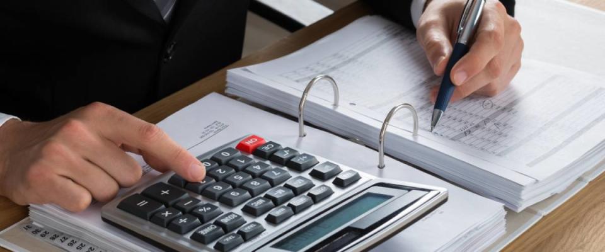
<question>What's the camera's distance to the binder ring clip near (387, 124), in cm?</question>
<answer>91 centimeters.</answer>
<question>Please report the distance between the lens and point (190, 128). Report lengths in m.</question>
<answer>0.97 meters or so.</answer>
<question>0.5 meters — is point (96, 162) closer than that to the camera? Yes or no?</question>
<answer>No.</answer>
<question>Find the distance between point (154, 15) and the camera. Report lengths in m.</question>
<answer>Estimated at 1.13 meters.</answer>
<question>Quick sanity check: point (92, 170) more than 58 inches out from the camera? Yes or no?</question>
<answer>No.</answer>
